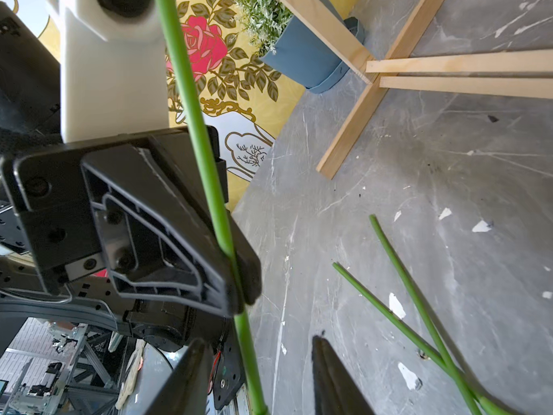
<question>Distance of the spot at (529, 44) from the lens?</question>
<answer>24 cm</answer>
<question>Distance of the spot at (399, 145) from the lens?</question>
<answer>31 cm</answer>
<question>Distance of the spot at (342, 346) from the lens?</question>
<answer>27 cm</answer>
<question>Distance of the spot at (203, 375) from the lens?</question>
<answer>9 cm</answer>
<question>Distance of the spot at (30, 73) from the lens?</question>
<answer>13 cm</answer>
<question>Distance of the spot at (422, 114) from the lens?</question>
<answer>30 cm</answer>
